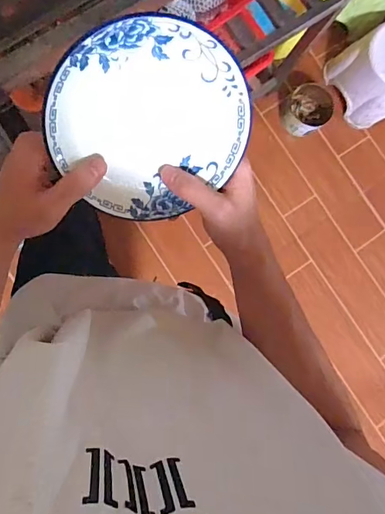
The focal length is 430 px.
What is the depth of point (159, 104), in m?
0.34
